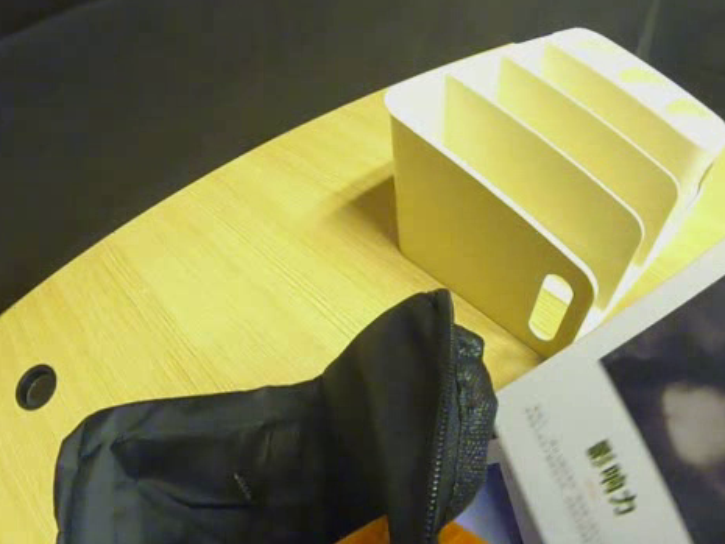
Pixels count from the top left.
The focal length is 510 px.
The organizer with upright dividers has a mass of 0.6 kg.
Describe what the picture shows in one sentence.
A wooden table with a curved edge holds a pale desktop organizer with upright dividers, a black zippered bag and a book with Chinese characters on it.
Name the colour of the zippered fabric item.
Black
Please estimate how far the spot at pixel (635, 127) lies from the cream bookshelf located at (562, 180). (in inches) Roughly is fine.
7 in
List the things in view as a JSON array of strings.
["wooden table", "desktop organizer with dividers", "black zippered bag", "book", "round black disc"]
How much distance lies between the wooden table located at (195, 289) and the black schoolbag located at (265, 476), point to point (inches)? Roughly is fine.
11 in
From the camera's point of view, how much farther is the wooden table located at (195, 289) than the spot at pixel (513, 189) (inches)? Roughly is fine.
3 in
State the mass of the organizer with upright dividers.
0.6 kg
